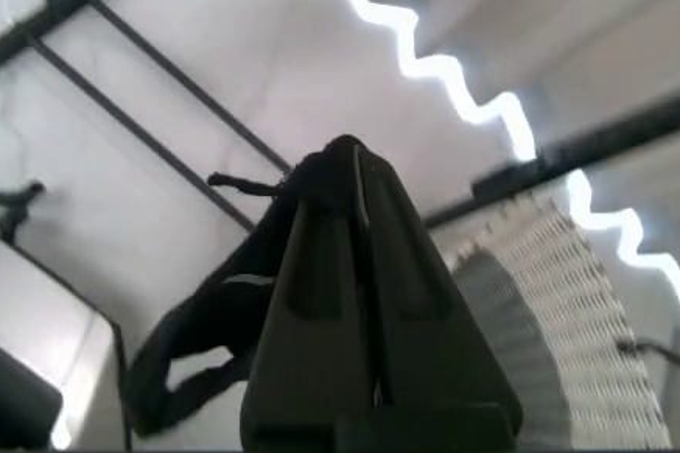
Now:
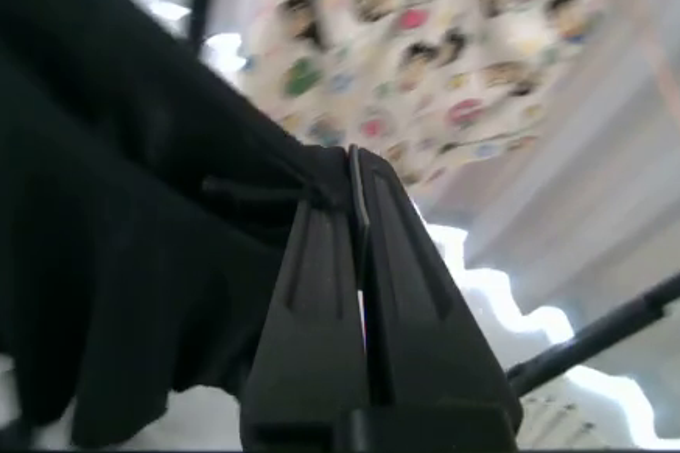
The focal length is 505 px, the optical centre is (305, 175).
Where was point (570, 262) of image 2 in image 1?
[543, 45]
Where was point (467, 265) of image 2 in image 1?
[419, 54]
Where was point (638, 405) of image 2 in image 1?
[579, 191]
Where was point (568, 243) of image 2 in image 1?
[546, 22]
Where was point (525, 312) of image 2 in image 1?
[480, 102]
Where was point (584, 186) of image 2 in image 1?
out of view
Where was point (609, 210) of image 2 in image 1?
out of view
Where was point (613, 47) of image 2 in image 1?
out of view
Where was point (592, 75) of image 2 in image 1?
out of view
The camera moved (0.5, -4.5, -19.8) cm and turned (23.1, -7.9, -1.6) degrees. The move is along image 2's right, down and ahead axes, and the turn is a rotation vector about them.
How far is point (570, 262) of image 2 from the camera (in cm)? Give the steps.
Same point in image 1: (543, 45)
Lens distortion: small
Corrected for the turn = (543, 45) rotated by (-23.1, 7.9, 1.6) degrees = (630, 258)
Parallax in x = 630 - 570 = 60 px
Pixels from centre = 630 - 305 = 325 px
Depth = (focal length * move right - pixels from centre * move ahead) / parallax = (505 * 0.5 - 325 * (-19.8)) / 60 = (252.5 - (-6435)) / 60 = 6687.5 / 60 = 111.5 cm
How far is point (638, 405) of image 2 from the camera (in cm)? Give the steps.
Same point in image 1: (579, 191)
Lens distortion: too large to triangulate
Estimated depth ≈ 118.0 cm
